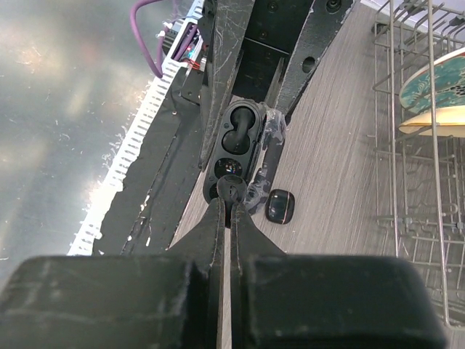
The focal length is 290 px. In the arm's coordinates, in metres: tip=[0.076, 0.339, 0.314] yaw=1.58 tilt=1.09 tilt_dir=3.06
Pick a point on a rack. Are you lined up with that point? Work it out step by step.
Rack: at (437, 178)
Where the gripper would land if lowered straight down: (196, 224)
Gap right in the picture ≈ 0.263 m
Gap up in the picture ≈ 0.050 m
Picture right, in the arm's axes = (cos(yaw), sin(yaw)) = (cos(1.58), sin(1.58)) = (-0.009, 1.000)
Picture up, in the arm's axes = (-sin(yaw), cos(yaw)) = (-1.000, -0.009)
Move = gap right · picture right + gap up · picture up = 0.263 · (-0.009, 1.000) + 0.050 · (-1.000, -0.009) = (-0.052, 0.263) m
New position = tip + move = (0.076, 0.339) + (-0.052, 0.263) = (0.024, 0.602) m
Distance to move = √((-0.052)² + 0.263²) = 0.268 m
Lined up (within 0.02 m)? 0.268 ≥ 0.02, so no
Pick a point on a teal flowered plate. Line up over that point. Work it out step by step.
Teal flowered plate: at (449, 67)
Where the gripper would land if lowered straight down: (196, 224)
Gap right in the picture ≈ 0.323 m
Gap up in the picture ≈ 0.208 m
Picture right, in the arm's axes = (cos(yaw), sin(yaw)) = (cos(1.58), sin(1.58)) = (-0.009, 1.000)
Picture up, in the arm's axes = (-sin(yaw), cos(yaw)) = (-1.000, -0.009)
Move = gap right · picture right + gap up · picture up = 0.323 · (-0.009, 1.000) + 0.208 · (-1.000, -0.009) = (-0.211, 0.321) m
New position = tip + move = (0.076, 0.339) + (-0.211, 0.321) = (-0.135, 0.660) m
Distance to move = √((-0.211)² + 0.321²) = 0.384 m
Lined up already (within 0.02 m)? 0.384 ≥ 0.02, so no
